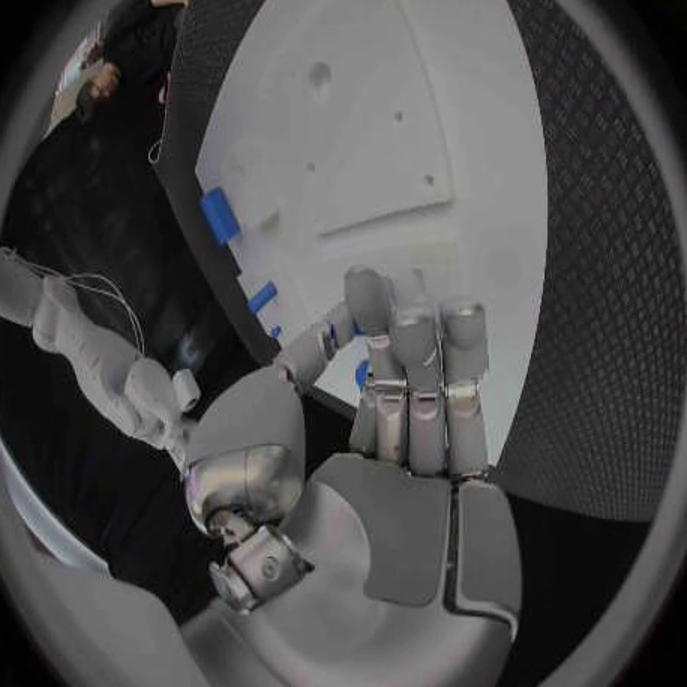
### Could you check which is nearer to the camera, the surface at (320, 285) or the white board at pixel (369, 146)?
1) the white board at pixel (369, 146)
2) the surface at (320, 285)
1) the white board at pixel (369, 146)

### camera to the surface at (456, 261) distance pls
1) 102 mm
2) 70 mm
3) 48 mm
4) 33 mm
1) 102 mm

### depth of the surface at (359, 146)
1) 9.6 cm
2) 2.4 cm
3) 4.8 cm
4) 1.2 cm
1) 9.6 cm

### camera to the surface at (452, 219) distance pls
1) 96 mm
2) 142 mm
1) 96 mm

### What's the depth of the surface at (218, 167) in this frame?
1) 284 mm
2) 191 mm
2) 191 mm

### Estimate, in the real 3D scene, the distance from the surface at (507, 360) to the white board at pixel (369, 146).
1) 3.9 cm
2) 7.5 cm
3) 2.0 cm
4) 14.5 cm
4) 14.5 cm

